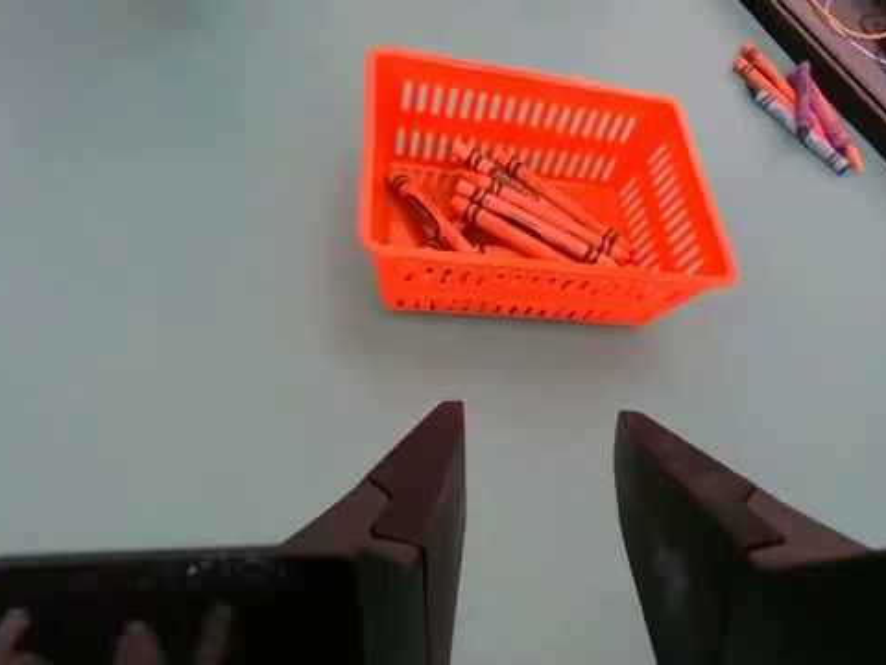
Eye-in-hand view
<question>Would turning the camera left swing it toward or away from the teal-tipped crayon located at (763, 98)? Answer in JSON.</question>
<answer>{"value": "away from"}</answer>
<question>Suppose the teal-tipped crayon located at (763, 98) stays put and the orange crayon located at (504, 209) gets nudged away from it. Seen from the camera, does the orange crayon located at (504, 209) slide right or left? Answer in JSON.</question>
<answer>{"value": "left"}</answer>
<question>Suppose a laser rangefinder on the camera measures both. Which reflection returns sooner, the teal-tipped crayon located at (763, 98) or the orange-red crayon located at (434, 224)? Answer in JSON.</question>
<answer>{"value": "the orange-red crayon"}</answer>
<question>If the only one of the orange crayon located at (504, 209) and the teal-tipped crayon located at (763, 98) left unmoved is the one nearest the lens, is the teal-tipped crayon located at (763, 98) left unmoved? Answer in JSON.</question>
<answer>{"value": "no"}</answer>
